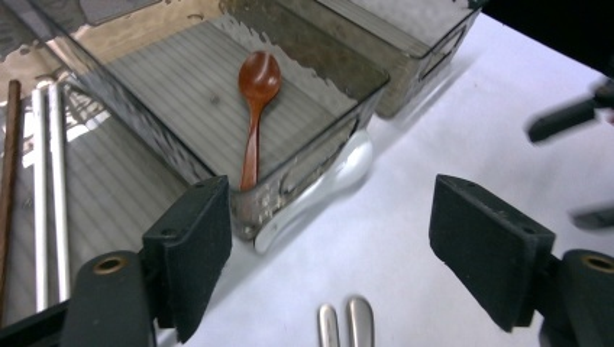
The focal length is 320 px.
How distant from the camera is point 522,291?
0.223 ft

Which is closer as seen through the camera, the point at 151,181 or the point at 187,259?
the point at 187,259

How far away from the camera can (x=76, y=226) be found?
22.3cm

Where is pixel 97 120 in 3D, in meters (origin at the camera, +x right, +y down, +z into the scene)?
(-0.182, -0.047, 0.272)

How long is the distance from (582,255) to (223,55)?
1.128 ft

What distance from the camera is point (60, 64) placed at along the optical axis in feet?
0.96

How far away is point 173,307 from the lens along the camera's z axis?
0.07 m

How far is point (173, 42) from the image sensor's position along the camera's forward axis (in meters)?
0.34

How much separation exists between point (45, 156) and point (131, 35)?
0.16 metres

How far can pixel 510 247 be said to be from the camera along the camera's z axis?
2.71 inches

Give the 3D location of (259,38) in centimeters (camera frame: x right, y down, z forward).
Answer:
(-4.8, -14.0, 32.1)

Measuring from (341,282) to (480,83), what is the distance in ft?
0.97

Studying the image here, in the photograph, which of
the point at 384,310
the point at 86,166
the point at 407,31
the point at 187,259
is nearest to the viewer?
the point at 187,259

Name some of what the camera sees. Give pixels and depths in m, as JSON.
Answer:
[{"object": "brown wooden spoon", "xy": [255, 101], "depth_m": 0.289}, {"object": "white ceramic spoon", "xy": [326, 191], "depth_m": 0.261}]

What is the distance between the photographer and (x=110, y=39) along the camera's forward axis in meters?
0.32

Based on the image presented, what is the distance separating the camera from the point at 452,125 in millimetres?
326

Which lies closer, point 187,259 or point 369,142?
point 187,259

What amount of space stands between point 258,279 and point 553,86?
1.370 ft
